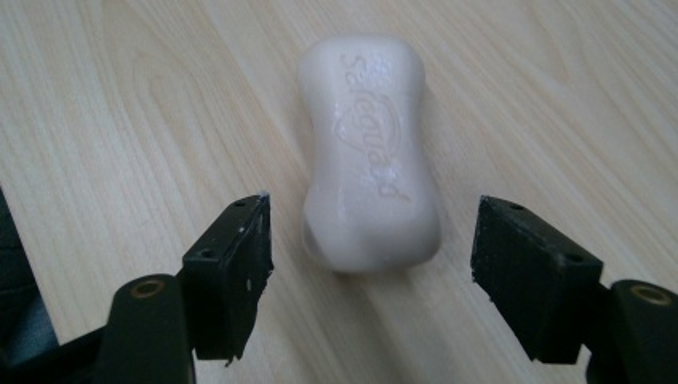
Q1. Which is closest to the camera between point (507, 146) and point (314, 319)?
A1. point (314, 319)

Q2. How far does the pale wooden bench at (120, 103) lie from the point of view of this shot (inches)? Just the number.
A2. 6.0

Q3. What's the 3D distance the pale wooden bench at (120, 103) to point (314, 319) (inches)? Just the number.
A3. 4.9

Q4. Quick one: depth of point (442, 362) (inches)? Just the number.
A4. 5.3

